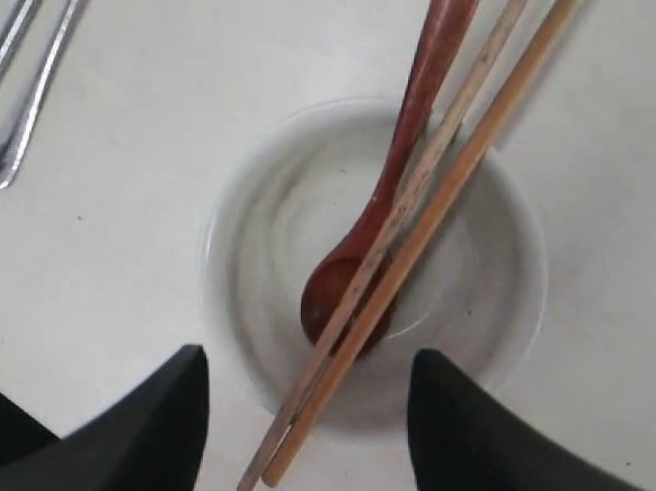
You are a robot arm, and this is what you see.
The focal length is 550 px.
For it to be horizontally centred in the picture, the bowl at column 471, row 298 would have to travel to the left.
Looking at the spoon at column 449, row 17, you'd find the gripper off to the left in this shot.
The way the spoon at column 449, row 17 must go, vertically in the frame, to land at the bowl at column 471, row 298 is down.
